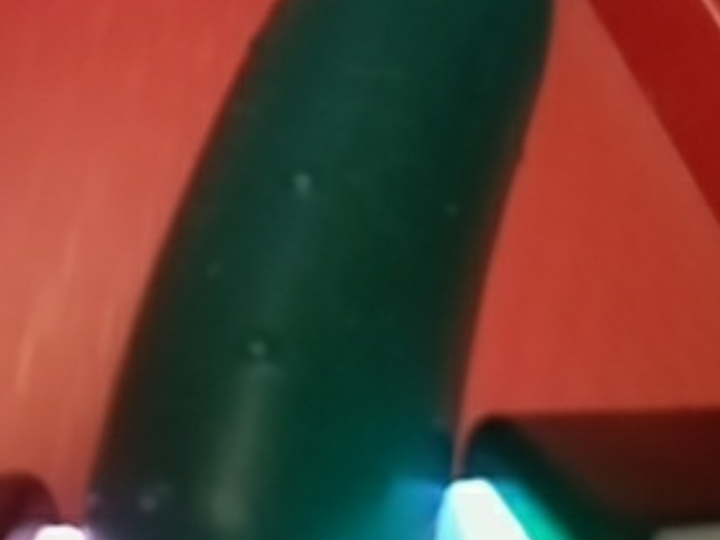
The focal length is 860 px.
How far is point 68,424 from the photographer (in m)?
0.115

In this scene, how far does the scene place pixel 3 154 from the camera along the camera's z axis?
0.117 metres

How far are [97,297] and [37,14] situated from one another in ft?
0.144

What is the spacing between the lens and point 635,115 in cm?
15.5

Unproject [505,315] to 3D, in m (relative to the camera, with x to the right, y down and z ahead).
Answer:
(0.023, 0.007, 0.141)

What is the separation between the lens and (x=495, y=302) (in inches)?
5.55

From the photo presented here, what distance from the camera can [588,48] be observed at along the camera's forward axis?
15.4 centimetres

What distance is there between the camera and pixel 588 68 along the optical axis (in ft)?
0.504

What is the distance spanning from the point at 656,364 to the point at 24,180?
106 mm

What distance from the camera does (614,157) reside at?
153 millimetres

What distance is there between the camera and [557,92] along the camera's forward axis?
15.1 centimetres

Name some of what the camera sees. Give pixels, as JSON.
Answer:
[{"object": "plastic pickle", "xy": [334, 338]}]

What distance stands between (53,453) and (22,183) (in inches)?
1.49

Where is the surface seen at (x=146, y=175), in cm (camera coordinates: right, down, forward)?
(-3.1, -1.4, 12.4)
